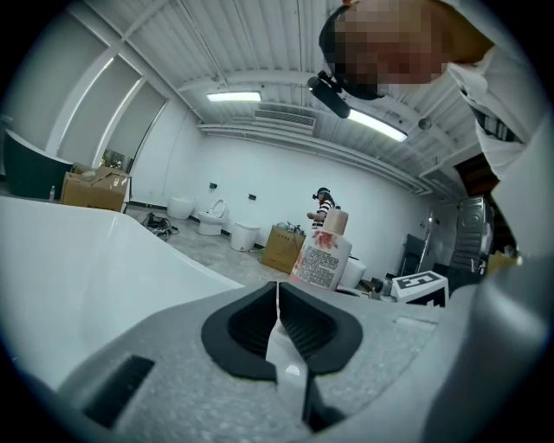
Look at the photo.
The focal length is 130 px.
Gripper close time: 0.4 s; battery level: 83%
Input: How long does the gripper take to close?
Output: The gripper takes 0.4 s to close.
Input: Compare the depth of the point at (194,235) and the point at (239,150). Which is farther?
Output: the point at (239,150)
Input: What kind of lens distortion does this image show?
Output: Strong fisheye distortion
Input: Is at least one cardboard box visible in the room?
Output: Yes, there are cardboard boxes in the room.
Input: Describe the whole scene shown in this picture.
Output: A wide-angle view from a gripper shows a room with white walls, a white ceiling and bright strip lights. A bottle with a pinkish cap stands just beyond the dark gripper jaws, and a person with a blurred face leans in at the upper right. Toilets and cardboard boxes are placed around the room in the background.
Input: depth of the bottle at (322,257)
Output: ~0.18 metres
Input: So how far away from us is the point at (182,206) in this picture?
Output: ~2.80 metres
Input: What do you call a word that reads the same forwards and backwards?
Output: A palindrome
